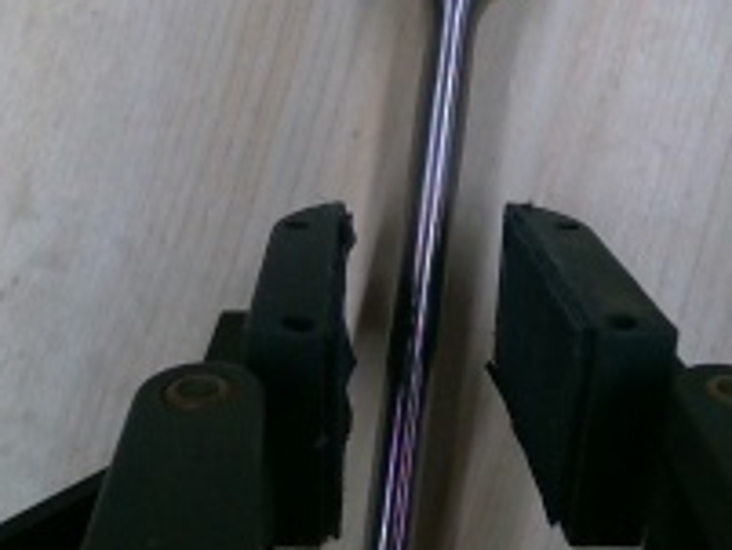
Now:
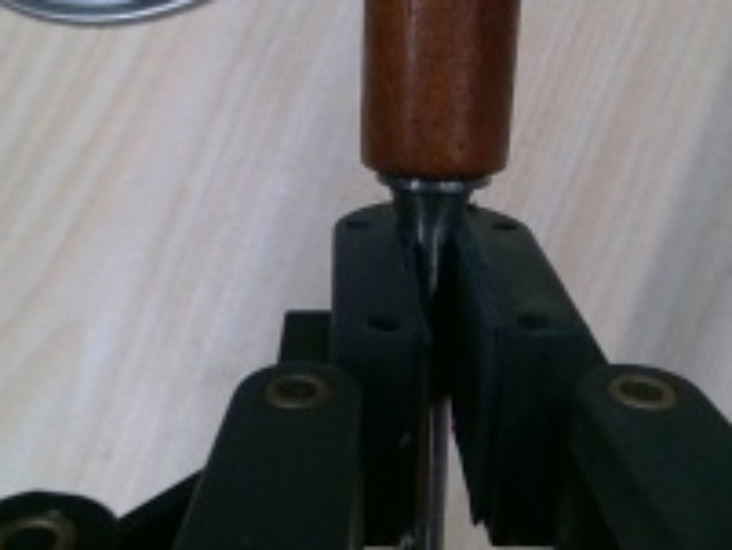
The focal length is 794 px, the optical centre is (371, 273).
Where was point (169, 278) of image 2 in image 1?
out of view
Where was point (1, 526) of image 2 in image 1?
on the gripper
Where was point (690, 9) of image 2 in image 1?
out of view
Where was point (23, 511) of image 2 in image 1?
on the gripper
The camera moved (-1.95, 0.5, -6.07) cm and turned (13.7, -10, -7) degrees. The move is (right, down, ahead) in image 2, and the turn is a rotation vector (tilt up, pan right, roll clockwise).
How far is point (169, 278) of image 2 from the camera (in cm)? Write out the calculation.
In image 1: out of view, so can't triangulate
Estimated depth ≈ 19.9 cm
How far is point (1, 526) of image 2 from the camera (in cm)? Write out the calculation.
In image 1: it moves with the camera, so can't triangulate
Estimated depth ≈ 6.2 cm
